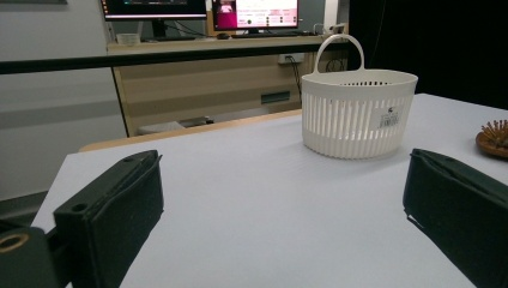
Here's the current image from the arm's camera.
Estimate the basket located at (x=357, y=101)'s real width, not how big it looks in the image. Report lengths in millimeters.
About 144 mm.
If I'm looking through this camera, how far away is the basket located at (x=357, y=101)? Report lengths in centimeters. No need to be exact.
It's about 31 cm away.
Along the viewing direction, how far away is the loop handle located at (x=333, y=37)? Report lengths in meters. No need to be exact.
0.38 m or so.
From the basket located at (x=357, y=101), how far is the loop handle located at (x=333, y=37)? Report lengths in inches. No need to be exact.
Looks like 5 in.
